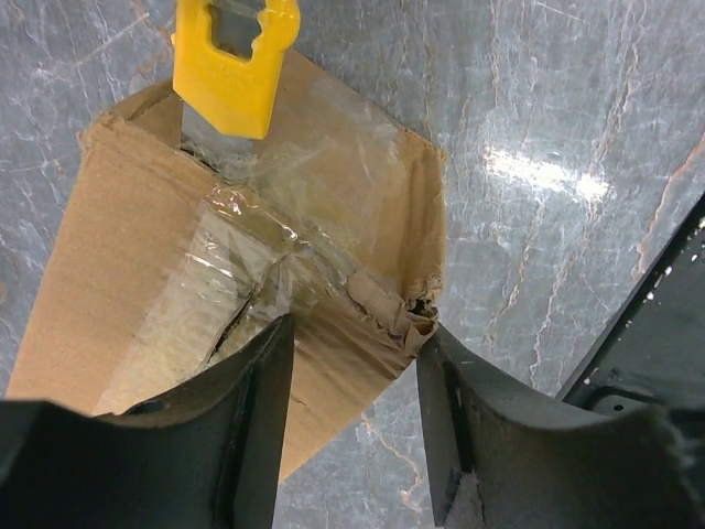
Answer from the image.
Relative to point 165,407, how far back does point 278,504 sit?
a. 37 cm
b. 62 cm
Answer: a
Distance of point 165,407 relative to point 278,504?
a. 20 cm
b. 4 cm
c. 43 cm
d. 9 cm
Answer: c
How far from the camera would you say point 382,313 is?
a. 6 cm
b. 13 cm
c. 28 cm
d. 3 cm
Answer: b
